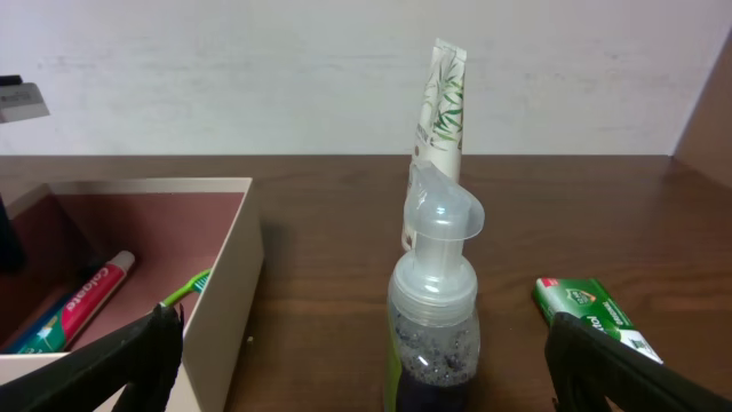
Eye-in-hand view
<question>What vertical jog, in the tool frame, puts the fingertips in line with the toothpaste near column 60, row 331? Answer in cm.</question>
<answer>13.5 down</answer>
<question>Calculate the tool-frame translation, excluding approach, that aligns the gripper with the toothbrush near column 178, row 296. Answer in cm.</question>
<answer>16.5 to the left / 14.1 down</answer>
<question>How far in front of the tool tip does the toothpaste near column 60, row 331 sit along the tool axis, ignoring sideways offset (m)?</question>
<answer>0.143</answer>
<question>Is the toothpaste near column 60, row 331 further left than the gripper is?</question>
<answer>Yes</answer>
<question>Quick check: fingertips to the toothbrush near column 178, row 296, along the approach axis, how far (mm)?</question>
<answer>193</answer>
